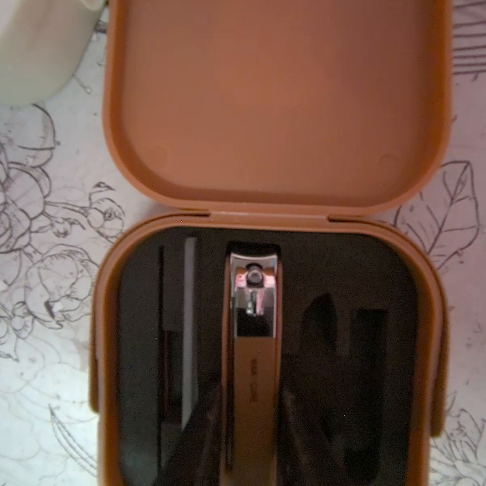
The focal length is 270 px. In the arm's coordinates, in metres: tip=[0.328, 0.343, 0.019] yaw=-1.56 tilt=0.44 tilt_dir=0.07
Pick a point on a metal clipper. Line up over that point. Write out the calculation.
Metal clipper: at (253, 336)
Spot straight below the gripper: (254, 392)
Offset right in the image ≈ -0.001 m
Offset up in the image ≈ 0.023 m
Image right, in the arm's axes = (cos(yaw), sin(yaw)) = (cos(-1.56), sin(-1.56)) = (0.011, -1.000)
Image up, in the arm's axes = (-sin(yaw), cos(yaw)) = (1.000, 0.011)
Move = offset right × image right + offset up × image up = -0.001 × (0.011, -1.000) + 0.023 × (1.000, 0.011) = (0.023, 0.001) m
New position = tip + move = (0.328, 0.343) + (0.023, 0.001) = (0.351, 0.344) m
Distance to move = √(0.023² + 0.001²) = 0.023 m
Lined up before moving (within 0.02 m)? 0.023 ≥ 0.02, so no
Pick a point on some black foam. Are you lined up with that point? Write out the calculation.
Black foam: at (354, 269)
Spot straight below the gripper: (254, 392)
Offset right in the image ≈ 0.032 m
Offset up in the image ≈ 0.042 m
Image right, in the arm's axes = (cos(yaw), sin(yaw)) = (cos(-1.56), sin(-1.56)) = (0.011, -1.000)
Image up, in the arm's axes = (-sin(yaw), cos(yaw)) = (1.000, 0.011)
Move = offset right × image right + offset up × image up = 0.032 × (0.011, -1.000) + 0.042 × (1.000, 0.011) = (0.042, -0.032) m
New position = tip + move = (0.328, 0.343) + (0.042, -0.032) = (0.370, 0.311) m
Distance to move = √(0.042² + (-0.032)²) = 0.053 m
Lined up (within 0.02 m)? 0.053 ≥ 0.02, so no
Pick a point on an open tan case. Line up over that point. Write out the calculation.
Open tan case: at (105, 357)
Spot straight below the gripper: (254, 392)
Offset right in the image ≈ -0.050 m
Offset up in the image ≈ 0.014 m
Image right, in the arm's axes = (cos(yaw), sin(yaw)) = (cos(-1.56), sin(-1.56)) = (0.011, -1.000)
Image up, in the arm's axes = (-sin(yaw), cos(yaw)) = (1.000, 0.011)
Move = offset right × image right + offset up × image up = -0.050 × (0.011, -1.000) + 0.014 × (1.000, 0.011) = (0.013, 0.050) m
New position = tip + move = (0.328, 0.343) + (0.013, 0.050) = (0.341, 0.393) m
Distance to move = √(0.013² + 0.050²) = 0.052 m
Lined up before moving (within 0.02 m)? 0.052 ≥ 0.02, so no
